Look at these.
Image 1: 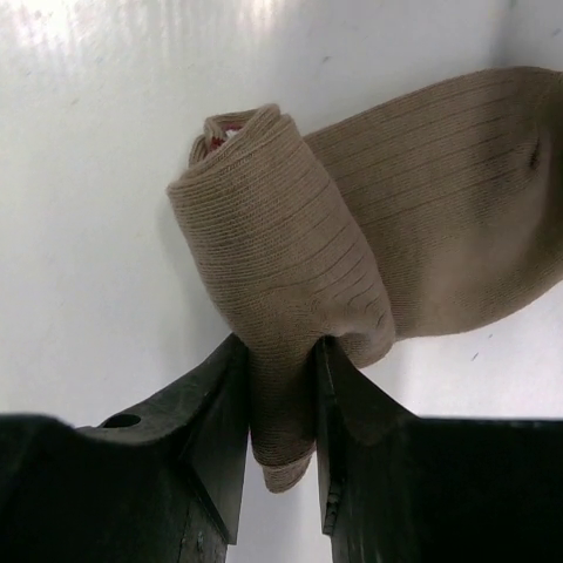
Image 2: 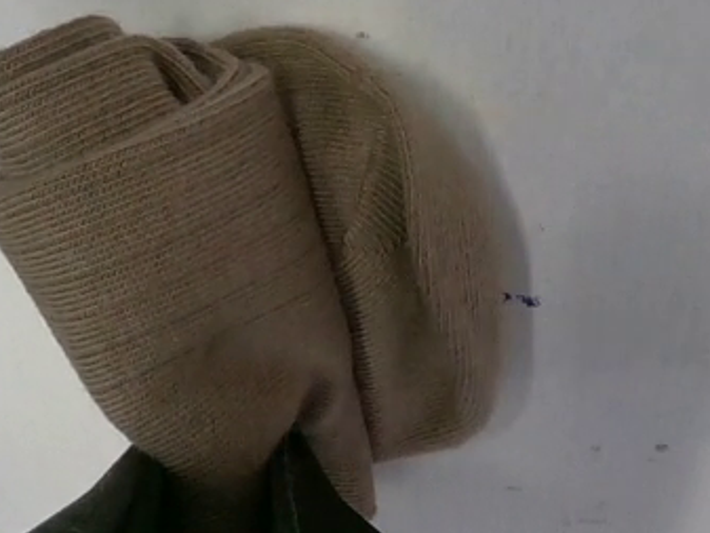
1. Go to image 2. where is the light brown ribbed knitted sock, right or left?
left
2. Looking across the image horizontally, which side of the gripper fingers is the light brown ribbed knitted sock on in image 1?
right
